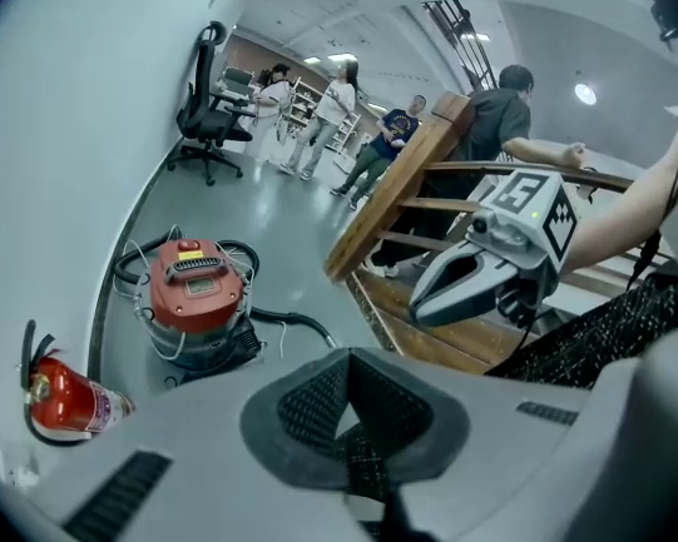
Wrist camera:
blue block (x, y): no blue block visible
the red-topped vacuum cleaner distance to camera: 14 inches
